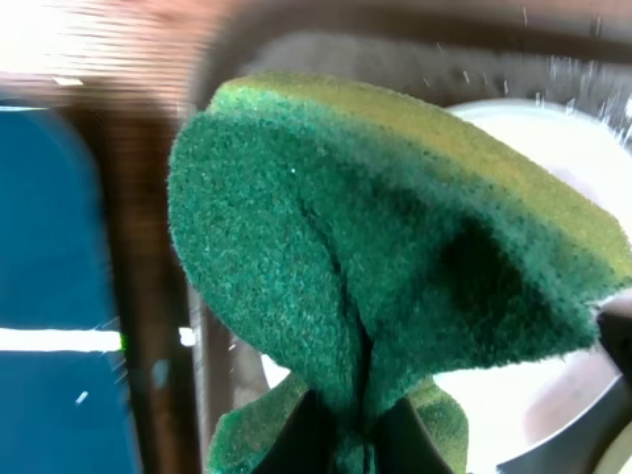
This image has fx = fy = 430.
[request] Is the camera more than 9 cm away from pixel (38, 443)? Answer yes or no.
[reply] yes
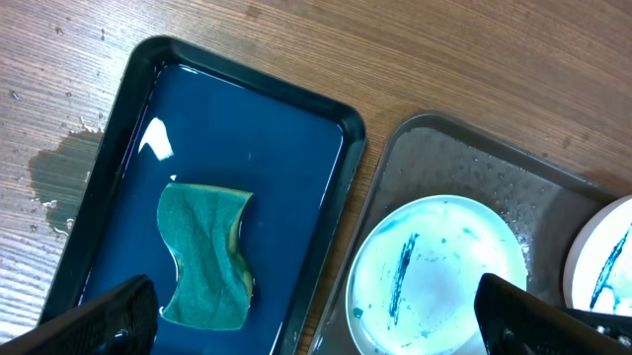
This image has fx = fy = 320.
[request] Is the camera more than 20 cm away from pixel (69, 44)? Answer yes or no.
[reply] yes
